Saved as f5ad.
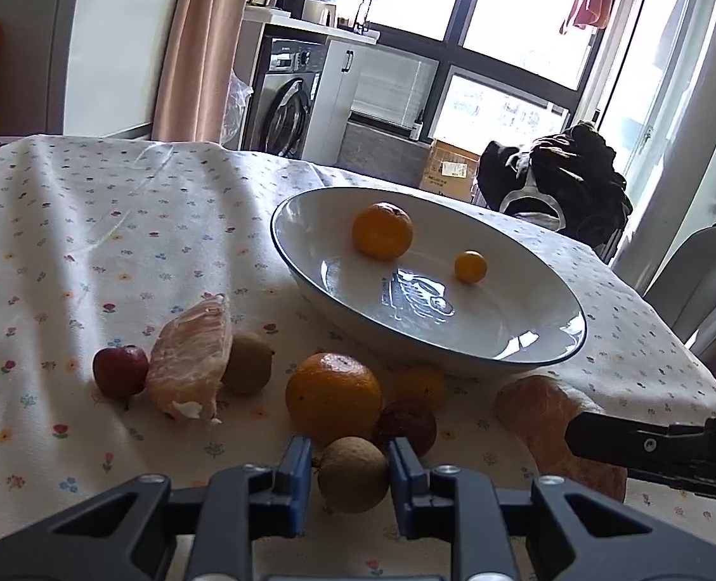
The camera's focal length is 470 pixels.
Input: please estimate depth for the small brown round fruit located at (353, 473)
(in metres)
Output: The camera is separated from the small brown round fruit located at (353, 473) by 0.124 metres.
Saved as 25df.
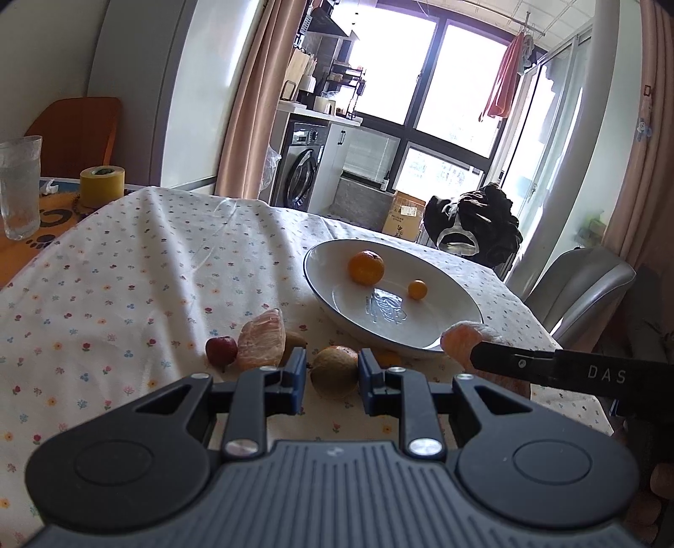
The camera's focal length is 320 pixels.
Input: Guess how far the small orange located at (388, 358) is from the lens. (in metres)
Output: The range from the camera to the small orange located at (388, 358) is 0.251 metres.
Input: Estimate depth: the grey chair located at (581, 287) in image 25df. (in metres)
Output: The camera's distance to the grey chair located at (581, 287) in image 25df comes out to 0.902 metres.
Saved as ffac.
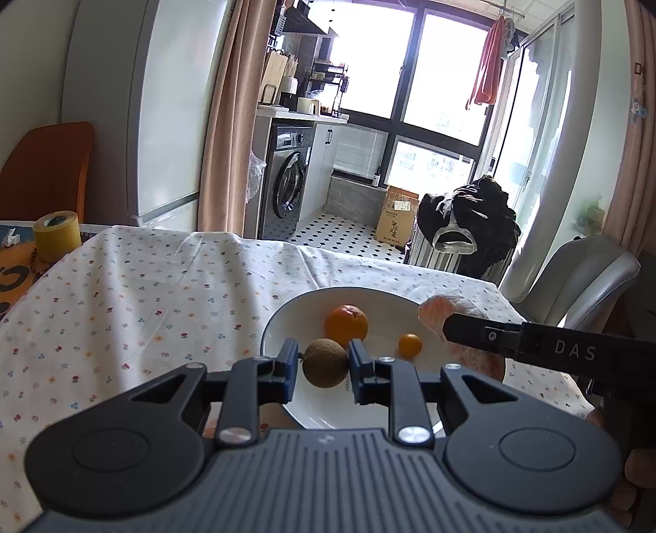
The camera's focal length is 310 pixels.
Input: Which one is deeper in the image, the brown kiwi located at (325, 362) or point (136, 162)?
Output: Between point (136, 162) and the brown kiwi located at (325, 362), the object deeper in the scene is point (136, 162).
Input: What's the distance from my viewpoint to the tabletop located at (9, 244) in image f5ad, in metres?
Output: From the lens, the tabletop located at (9, 244) in image f5ad is about 0.240 metres away.
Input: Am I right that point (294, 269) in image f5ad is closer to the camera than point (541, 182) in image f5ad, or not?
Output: Yes
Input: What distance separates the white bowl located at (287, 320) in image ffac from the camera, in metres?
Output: The range from the camera to the white bowl located at (287, 320) in image ffac is 0.270 metres.
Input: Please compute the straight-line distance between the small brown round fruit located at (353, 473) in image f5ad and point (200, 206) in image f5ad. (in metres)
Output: Point (200, 206) in image f5ad lies at a distance from the small brown round fruit located at (353, 473) in image f5ad of about 0.280 metres.
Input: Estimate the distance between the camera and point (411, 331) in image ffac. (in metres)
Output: The camera depth at point (411, 331) in image ffac is 0.311 metres.
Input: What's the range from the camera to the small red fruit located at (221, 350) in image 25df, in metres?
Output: The z-distance from the camera to the small red fruit located at (221, 350) in image 25df is 0.207 metres.
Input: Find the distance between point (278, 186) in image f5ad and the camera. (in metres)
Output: The depth of point (278, 186) in image f5ad is 0.426 metres.
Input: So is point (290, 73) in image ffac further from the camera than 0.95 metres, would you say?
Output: Yes
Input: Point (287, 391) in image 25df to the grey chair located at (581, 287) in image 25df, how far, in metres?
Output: Measured in 3D, the distance from point (287, 391) in image 25df to the grey chair located at (581, 287) in image 25df is 1.236 metres.
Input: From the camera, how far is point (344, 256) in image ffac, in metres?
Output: Relative to the camera, point (344, 256) in image ffac sits at a depth of 0.471 metres.
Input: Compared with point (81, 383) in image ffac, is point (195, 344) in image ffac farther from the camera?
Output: Yes
